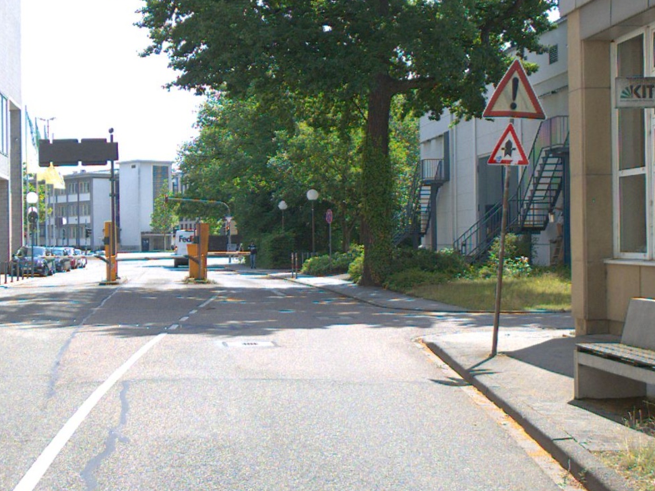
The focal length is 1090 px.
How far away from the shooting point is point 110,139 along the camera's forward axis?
142 ft

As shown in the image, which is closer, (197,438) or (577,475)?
(577,475)

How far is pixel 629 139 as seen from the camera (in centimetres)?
1638

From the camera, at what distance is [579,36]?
55.2 ft

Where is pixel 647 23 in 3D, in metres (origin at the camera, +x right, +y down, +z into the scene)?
(4.44, -2.95, 15.63)

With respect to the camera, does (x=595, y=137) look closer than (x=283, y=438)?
No

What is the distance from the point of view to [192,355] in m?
14.7

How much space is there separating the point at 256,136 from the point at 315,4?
36642mm

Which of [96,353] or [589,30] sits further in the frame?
[589,30]

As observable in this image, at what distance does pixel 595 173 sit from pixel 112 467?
442 inches

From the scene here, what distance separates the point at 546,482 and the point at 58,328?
46.0 feet

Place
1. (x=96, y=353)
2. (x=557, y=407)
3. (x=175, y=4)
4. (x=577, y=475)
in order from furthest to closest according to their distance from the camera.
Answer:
(x=175, y=4)
(x=96, y=353)
(x=557, y=407)
(x=577, y=475)

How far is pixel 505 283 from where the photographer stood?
30215 mm

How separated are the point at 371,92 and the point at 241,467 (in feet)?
91.6

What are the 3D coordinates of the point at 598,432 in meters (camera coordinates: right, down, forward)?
(1.99, 1.32, 8.26)

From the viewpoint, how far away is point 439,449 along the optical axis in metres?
8.12

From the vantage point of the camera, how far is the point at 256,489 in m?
6.70

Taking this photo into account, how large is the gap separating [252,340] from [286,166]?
48050mm

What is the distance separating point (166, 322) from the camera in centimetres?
2056

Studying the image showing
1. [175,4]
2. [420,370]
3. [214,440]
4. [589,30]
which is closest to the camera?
[214,440]

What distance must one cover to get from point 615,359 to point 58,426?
469cm

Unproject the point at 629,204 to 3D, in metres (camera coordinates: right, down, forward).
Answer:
(4.38, -0.58, 16.40)

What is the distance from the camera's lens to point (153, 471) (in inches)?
283
